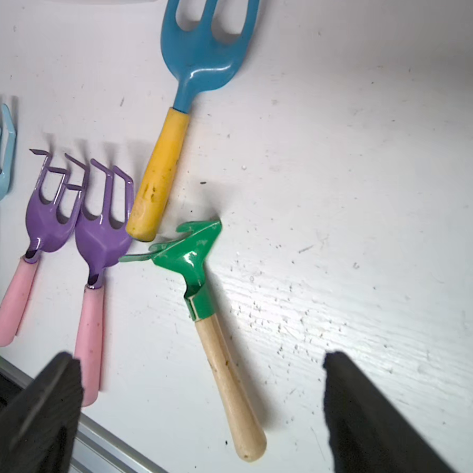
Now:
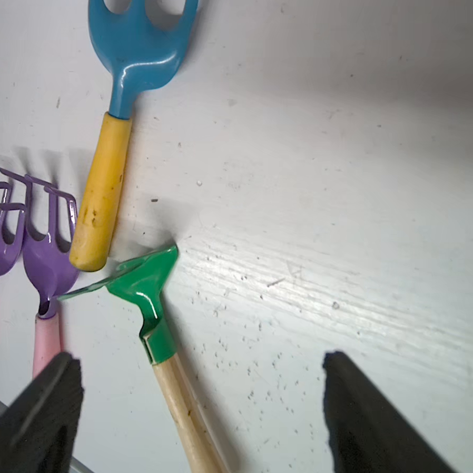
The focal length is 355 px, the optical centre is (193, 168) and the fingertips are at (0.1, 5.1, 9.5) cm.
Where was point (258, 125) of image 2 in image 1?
[296, 120]
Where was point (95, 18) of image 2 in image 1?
[167, 33]
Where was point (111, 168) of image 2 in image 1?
[171, 152]
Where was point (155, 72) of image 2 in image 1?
[215, 76]
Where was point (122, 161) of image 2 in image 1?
[179, 148]
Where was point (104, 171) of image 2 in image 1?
[165, 154]
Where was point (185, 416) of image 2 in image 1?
[222, 366]
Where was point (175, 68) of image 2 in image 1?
[231, 74]
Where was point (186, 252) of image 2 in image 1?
[228, 226]
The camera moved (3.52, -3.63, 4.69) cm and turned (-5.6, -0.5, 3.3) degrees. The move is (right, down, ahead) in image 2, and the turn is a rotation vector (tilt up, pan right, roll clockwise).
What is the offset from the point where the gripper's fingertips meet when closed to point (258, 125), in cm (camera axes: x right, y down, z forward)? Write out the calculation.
Match in image 1: (296, 120)
Lens distortion: small
With the camera's turn undone = (296, 120) rotated by (5.6, 0.5, -3.3) degrees = (297, 78)
Disparity in y = 78 − 125 = -47 px
Pixels from centre = 78 − 168 = -90 px
Depth = (focal length × move down − pixels from centre × move ahead) / disparity = (355 × (-3.63) − (-90) × 4.69) / (-47) = (-1288.65 − (-422.1)) / (-47) = -866.55 / (-47) = 18.4 cm
Right of the camera = (x − centre x) × depth / focal length = (258 − 193) × 18.4 / 355 = 3.4 cm
Down from the camera = (y − centre y) × depth / focal length = (125 − 168) × 18.4 / 355 = -2.2 cm
Offset = (right, down, depth) − fingertips = (3.4, -2.2, 18.4) − (0.1, 5.1, 9.5) = (3.3, -7.3, 8.9) cm
Between the fingers? no
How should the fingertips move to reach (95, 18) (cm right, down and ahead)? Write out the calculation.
Match in image 1: (167, 33)
Lens distortion: small
With the camera's turn undone = (167, 33) rotated by (5.6, 0.5, -3.3) degrees = (160, -7)
Disparity in x = 160 − 95 = 65 px
Pixels from centre = 160 − 193 = -33 px
Depth = (focal length × move right − pixels from centre × move ahead) / disparity = (355 × 3.52 − (-33) × 4.69) / 65 = (1249.6 − (-154.77)) / 65 = 1404.37 / 65 = 21.6 cm
Right of the camera ≈ -5.9 cm
Down from the camera ≈ -8.5 cm
Offset = (right, down, depth) − fingertips = (-5.9, -8.5, 21.6) − (0.1, 5.1, 9.5) = (-6.0, -13.6, 12.1) cm
Between the fingers? no
